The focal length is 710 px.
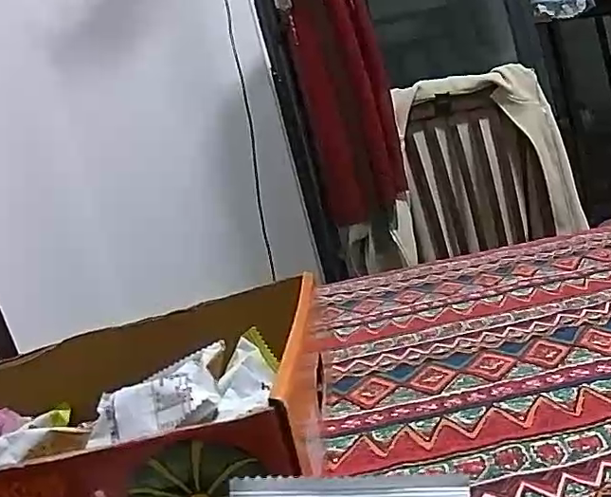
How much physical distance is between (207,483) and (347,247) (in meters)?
1.50

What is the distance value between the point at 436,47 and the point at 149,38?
2.777 ft

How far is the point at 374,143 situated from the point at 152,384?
134.7 centimetres

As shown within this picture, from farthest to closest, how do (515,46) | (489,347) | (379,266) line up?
(515,46), (379,266), (489,347)

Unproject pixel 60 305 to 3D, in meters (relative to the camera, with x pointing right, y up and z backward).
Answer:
(-0.610, -0.126, -1.681)

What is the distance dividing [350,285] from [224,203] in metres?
1.36

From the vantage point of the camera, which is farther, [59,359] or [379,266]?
[379,266]

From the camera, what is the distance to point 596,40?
319.1 centimetres

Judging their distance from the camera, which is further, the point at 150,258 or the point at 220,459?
the point at 150,258

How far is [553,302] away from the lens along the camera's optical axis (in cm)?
50.7

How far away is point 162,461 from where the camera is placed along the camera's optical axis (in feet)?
0.79

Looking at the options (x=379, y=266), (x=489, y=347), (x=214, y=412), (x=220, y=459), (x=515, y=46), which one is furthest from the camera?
(x=515, y=46)

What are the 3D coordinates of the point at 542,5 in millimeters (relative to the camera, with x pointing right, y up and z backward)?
(808, 888, -2298)

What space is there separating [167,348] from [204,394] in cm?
19.2

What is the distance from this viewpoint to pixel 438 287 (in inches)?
24.83

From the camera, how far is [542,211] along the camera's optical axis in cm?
165.7

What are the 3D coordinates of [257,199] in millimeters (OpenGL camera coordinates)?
(-139, 142, -2036)

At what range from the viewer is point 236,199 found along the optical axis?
6.668ft

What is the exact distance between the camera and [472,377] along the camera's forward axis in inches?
15.71

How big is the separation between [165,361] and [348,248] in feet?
4.21

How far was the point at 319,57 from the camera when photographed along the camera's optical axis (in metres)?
1.58

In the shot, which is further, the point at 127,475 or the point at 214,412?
the point at 214,412

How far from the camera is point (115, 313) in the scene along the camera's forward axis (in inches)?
77.52
